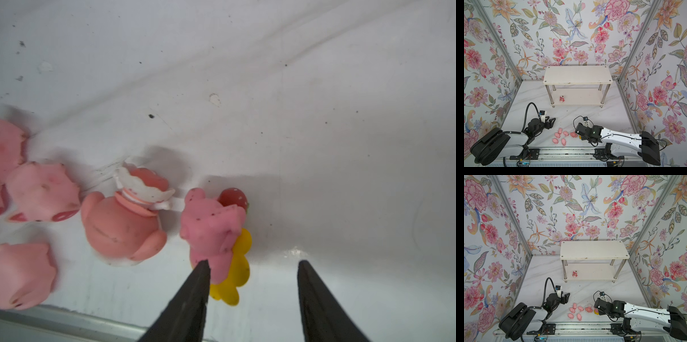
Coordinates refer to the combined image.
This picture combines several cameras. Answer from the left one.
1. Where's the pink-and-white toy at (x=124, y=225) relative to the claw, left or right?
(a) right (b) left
(b)
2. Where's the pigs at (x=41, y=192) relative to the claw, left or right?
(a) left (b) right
(a)
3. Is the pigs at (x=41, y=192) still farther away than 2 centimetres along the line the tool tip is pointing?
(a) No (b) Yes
(b)
